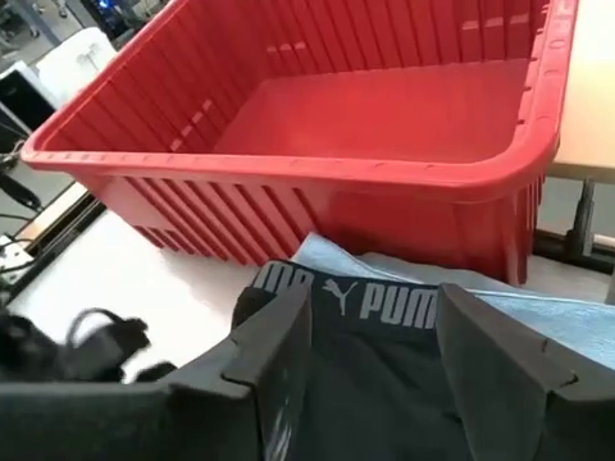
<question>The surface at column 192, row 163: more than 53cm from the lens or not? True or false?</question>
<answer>False</answer>
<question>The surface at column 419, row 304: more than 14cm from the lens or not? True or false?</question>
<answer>True</answer>
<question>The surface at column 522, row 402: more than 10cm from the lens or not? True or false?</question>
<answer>False</answer>
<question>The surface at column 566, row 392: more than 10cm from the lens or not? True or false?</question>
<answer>False</answer>
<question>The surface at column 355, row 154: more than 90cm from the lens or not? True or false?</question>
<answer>False</answer>
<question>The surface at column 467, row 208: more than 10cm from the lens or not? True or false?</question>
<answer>True</answer>
